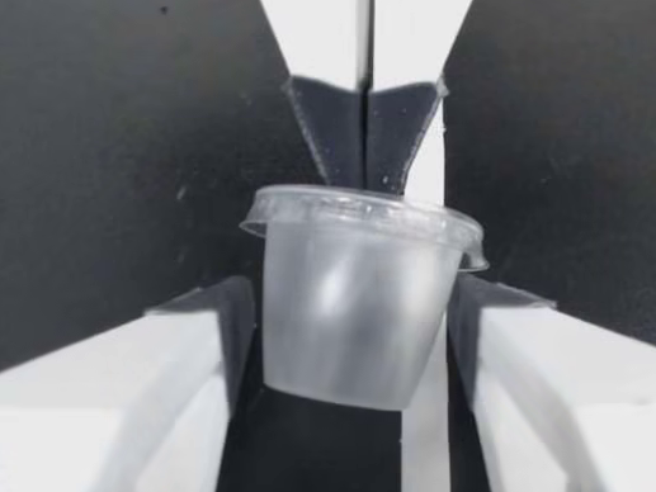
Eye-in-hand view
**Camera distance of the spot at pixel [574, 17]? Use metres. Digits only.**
0.197

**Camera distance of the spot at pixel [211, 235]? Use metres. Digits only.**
0.176

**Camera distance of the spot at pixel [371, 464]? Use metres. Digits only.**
0.152

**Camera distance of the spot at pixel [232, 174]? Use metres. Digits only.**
0.182

